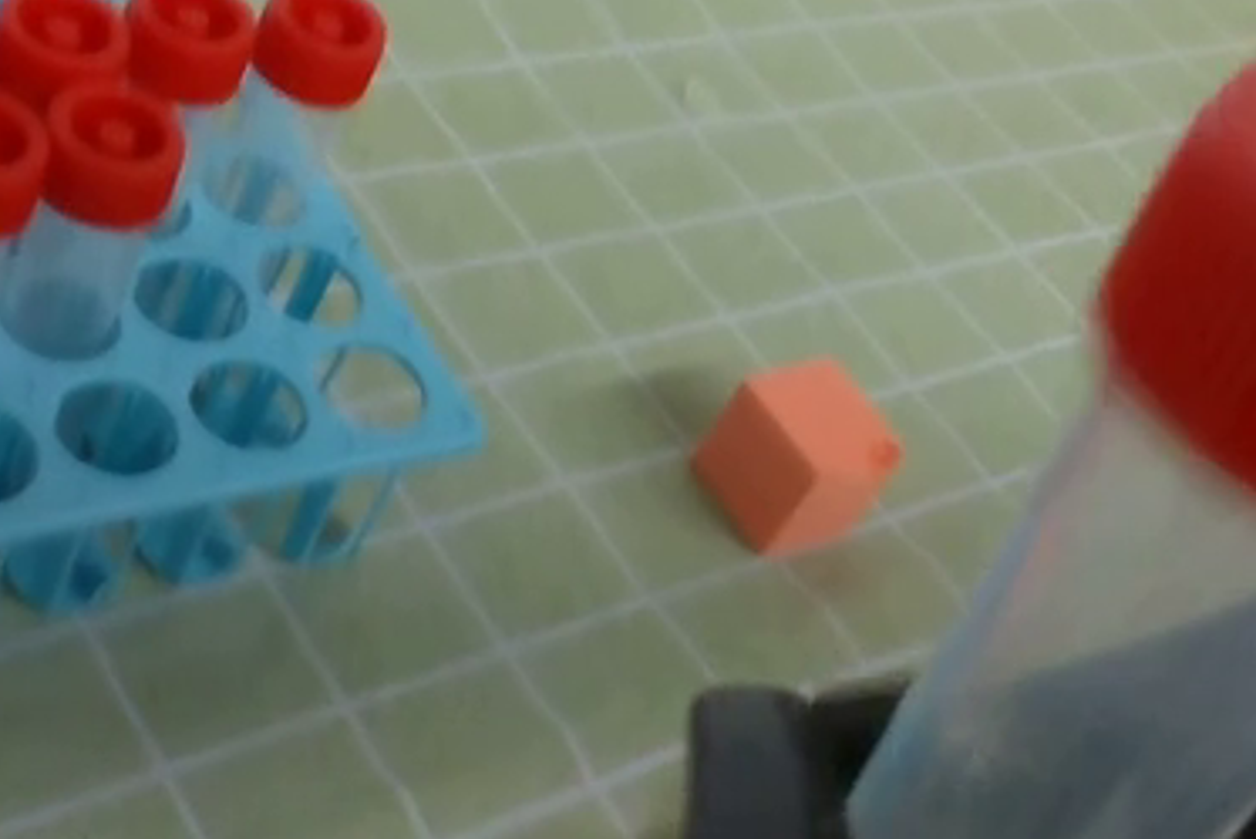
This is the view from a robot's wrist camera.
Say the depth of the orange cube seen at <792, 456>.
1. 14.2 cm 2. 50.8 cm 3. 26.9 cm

2. 50.8 cm

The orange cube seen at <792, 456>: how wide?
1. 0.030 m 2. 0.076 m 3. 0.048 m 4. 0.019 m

3. 0.048 m

